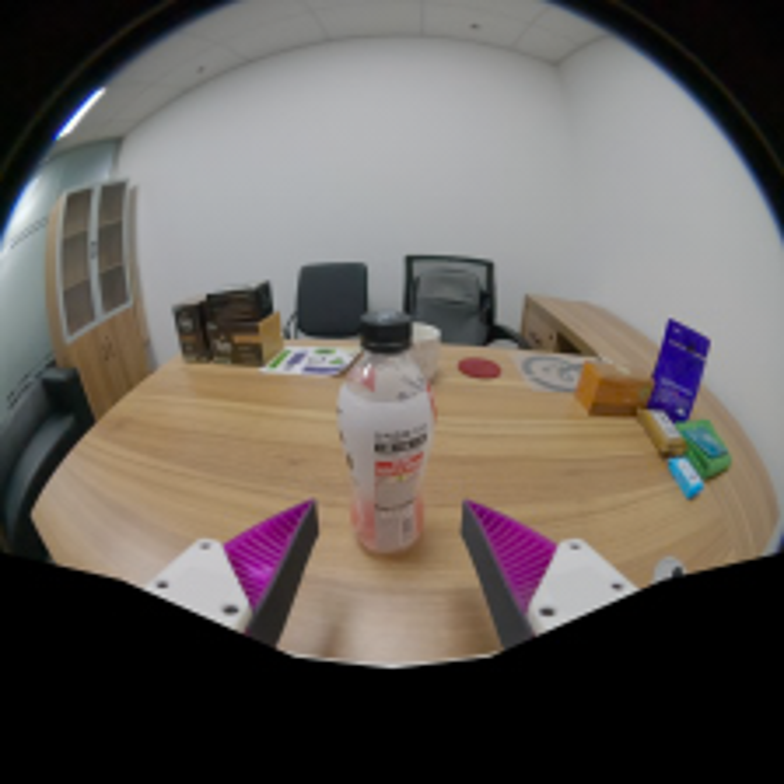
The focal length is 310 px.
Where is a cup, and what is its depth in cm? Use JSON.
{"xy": [428, 355], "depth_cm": 50.1}
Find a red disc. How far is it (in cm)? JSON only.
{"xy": [470, 365], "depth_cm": 59.8}
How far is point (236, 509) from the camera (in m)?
0.29
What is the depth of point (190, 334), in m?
0.59
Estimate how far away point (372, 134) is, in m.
1.26
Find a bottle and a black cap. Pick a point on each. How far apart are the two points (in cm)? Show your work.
Bottle: pixel (386, 400), depth ≈ 17.2 cm
Black cap: pixel (383, 330), depth ≈ 16.5 cm
Offset in the image plane ≈ 3.8 cm
Depth offset = 17.2 − 16.5 = 0.7 cm
Total distance = √(offset in the image plane² + depth offset²) = √(3.8² + 0.7²) = 3.9 cm
